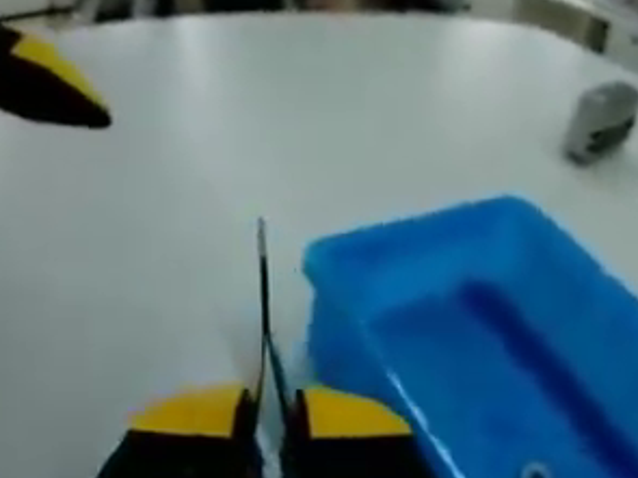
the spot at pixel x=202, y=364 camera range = 18.2cm.
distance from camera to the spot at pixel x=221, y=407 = 9.0cm.
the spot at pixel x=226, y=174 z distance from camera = 29.6cm.
